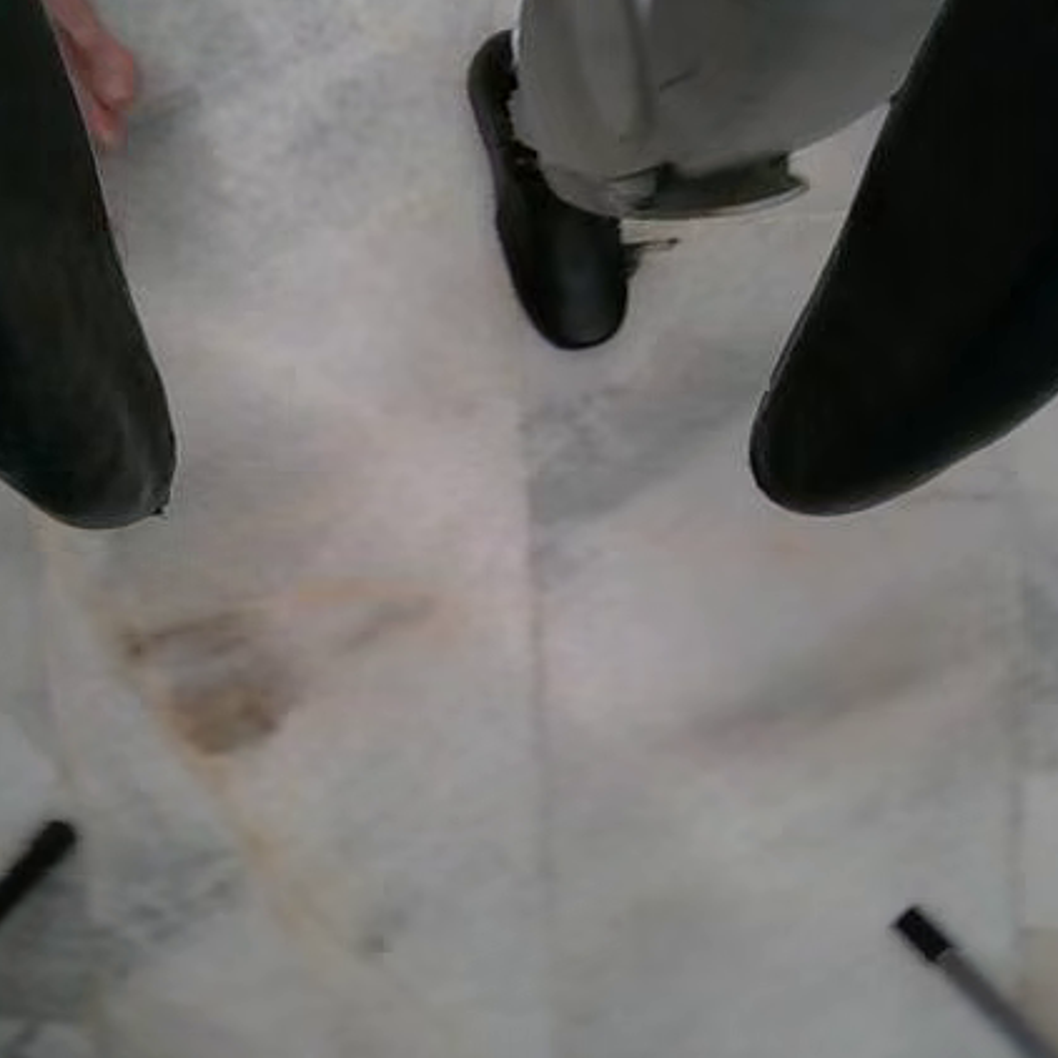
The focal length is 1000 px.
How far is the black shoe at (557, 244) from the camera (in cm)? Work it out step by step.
True size ≈ 16.4 cm
Edge pixels: (466, 90), (612, 336)
Apparent size = √((612 - 466)² + (336 - 90)²) = 286 px
Depth = focal length × true size / apparent size = 1000 × 16.4 / 286 = 57.3 cm
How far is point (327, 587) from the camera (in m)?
0.63
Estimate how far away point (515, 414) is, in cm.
61.5
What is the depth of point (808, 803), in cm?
64.6
